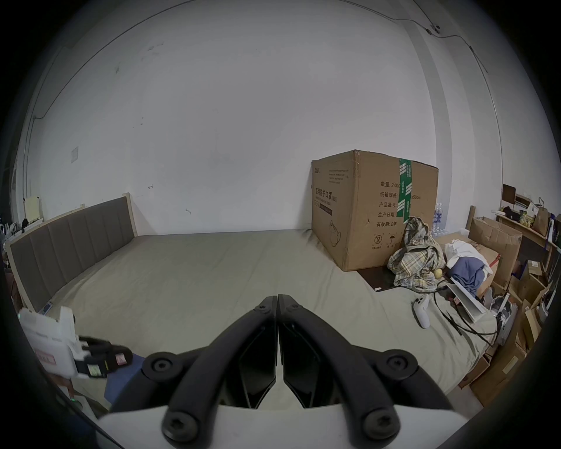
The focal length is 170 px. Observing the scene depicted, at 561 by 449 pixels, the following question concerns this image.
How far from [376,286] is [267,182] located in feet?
2.977

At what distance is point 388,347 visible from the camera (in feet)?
0.954

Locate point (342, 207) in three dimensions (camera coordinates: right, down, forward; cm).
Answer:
(26.5, -7.5, 68.2)

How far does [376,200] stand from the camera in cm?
58.2

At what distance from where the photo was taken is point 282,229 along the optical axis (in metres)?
1.227

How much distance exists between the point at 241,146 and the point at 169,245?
82.0 cm

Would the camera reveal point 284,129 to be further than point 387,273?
Yes

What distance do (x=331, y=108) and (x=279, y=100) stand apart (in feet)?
1.251

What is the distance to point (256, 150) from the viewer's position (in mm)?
1045

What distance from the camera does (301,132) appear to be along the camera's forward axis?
1.029 meters

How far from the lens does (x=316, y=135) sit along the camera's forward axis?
104.0cm

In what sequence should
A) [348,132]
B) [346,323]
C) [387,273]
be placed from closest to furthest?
[346,323] → [387,273] → [348,132]

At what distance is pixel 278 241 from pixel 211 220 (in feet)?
1.758

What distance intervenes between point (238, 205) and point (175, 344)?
95.6 cm

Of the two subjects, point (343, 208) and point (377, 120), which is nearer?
point (343, 208)

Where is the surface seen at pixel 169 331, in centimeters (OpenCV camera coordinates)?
(-32.0, 30.6, 33.9)

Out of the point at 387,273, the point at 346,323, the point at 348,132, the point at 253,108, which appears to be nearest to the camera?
the point at 346,323

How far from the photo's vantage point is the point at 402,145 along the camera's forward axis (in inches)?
42.47

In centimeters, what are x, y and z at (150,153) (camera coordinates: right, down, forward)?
(-101.9, -56.1, 95.8)

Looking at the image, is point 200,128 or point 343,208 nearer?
point 343,208

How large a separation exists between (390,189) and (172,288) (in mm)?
951

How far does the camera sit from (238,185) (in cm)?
110.6

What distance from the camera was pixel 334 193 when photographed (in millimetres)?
769
